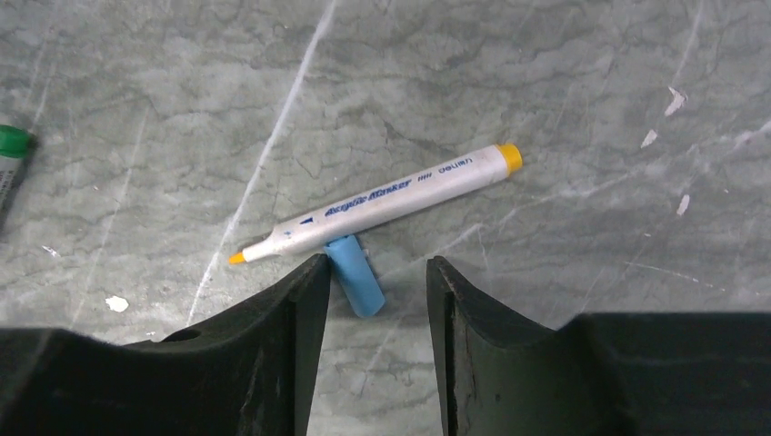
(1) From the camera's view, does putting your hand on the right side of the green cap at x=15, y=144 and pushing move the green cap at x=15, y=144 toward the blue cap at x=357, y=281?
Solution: no
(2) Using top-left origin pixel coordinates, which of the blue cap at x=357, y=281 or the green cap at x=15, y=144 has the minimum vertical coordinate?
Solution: the green cap
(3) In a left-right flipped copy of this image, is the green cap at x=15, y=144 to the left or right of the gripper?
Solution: right
